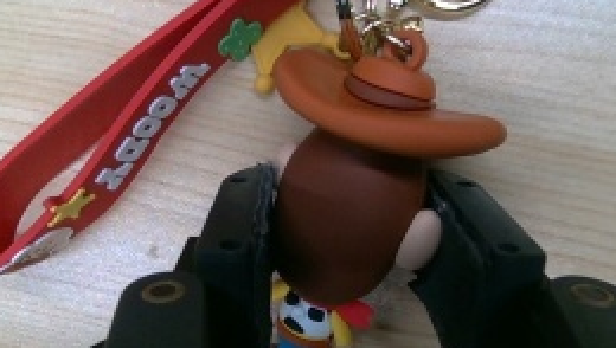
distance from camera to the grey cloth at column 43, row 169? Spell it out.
not found
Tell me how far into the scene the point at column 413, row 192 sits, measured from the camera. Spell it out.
eight centimetres
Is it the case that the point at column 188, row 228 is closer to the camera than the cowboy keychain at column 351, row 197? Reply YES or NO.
NO
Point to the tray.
can't see any tray
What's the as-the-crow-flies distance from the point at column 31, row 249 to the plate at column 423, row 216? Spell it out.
not in view
